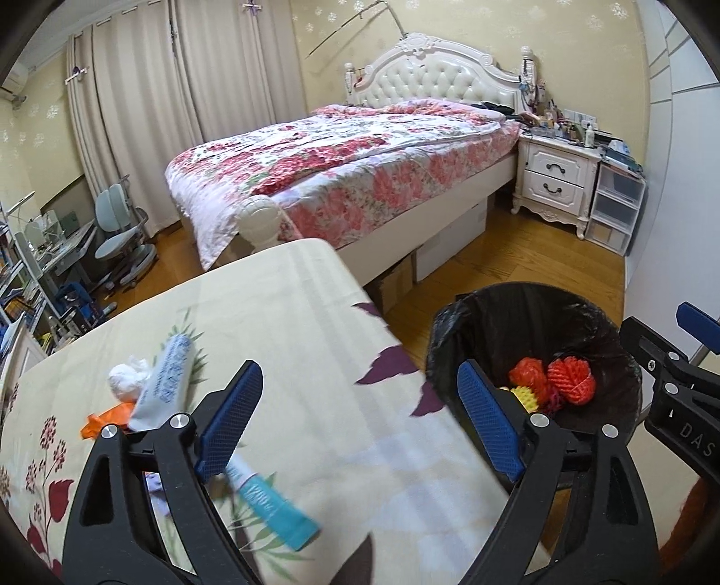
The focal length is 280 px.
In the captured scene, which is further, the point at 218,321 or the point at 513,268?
the point at 513,268

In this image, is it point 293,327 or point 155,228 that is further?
point 155,228

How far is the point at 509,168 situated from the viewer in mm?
1398

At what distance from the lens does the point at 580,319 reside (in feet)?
0.967

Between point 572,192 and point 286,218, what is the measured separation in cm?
163.2

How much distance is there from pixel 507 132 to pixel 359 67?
6.415 feet

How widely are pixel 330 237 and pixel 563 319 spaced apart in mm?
557

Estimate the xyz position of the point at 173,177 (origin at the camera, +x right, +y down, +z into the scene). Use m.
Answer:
(-1.121, -0.680, 1.284)

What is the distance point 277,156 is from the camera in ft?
2.460

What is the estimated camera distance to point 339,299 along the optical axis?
0.846 ft

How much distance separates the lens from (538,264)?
122.4 cm

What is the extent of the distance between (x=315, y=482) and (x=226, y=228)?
547mm

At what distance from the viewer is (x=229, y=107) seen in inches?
84.21

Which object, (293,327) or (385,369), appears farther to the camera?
(293,327)

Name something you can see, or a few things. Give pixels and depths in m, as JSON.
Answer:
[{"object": "table", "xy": [315, 315], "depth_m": 0.244}]

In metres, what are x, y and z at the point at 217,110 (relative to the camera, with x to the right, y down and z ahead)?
(-1.434, -1.804, 2.066)

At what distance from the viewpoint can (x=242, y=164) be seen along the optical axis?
2.493 ft

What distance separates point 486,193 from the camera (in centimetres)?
129.6
